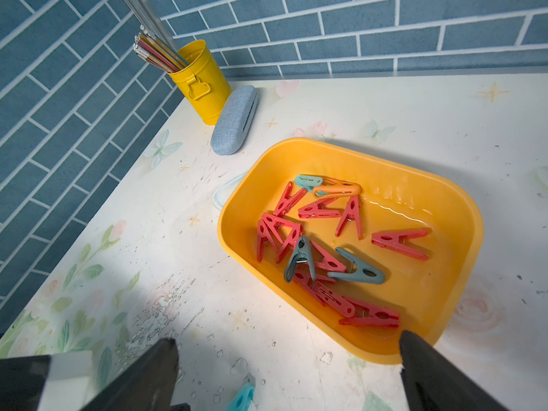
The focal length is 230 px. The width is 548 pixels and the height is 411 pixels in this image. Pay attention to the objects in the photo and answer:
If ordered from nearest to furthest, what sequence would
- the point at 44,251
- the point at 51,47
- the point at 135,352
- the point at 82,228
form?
the point at 135,352 → the point at 51,47 → the point at 44,251 → the point at 82,228

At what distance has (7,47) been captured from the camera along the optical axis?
0.437 meters

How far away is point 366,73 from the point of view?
431 mm

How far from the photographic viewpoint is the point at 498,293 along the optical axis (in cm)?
20.5

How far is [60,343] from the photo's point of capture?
38.7 centimetres

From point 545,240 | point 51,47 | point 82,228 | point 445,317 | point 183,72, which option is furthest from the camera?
point 82,228

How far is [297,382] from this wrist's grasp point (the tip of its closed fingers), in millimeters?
182

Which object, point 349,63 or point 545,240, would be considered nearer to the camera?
point 545,240

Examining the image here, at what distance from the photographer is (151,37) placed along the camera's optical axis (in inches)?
15.46

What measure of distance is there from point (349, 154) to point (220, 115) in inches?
11.75

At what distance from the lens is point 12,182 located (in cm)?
47.4

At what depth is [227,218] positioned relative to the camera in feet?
0.970

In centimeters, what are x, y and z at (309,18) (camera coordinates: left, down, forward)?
(-6.4, -31.1, 42.2)

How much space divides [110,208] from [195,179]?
22.7cm

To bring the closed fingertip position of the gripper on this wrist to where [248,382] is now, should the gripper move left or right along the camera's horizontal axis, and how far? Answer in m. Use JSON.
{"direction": "left", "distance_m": 0.032}

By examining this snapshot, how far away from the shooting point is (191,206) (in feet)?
1.399

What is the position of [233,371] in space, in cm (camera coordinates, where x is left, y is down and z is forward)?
(4.6, 17.7, 26.0)

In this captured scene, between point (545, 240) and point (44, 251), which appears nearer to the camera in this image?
point (545, 240)

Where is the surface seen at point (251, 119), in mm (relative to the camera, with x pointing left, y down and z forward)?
(44, -158, 467)

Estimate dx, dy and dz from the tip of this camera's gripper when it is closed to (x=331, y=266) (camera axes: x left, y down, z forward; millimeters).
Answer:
(-63, 13, 170)

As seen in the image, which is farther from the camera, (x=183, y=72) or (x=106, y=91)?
(x=106, y=91)

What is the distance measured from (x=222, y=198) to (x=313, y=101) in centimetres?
23.8

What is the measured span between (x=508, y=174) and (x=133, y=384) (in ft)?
1.194

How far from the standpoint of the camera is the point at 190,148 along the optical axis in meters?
0.519

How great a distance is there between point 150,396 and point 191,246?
1.035 ft

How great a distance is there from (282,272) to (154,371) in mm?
218

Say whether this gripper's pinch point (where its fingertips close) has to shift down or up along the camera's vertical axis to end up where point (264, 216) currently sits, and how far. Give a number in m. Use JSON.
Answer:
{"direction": "up", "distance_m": 0.038}
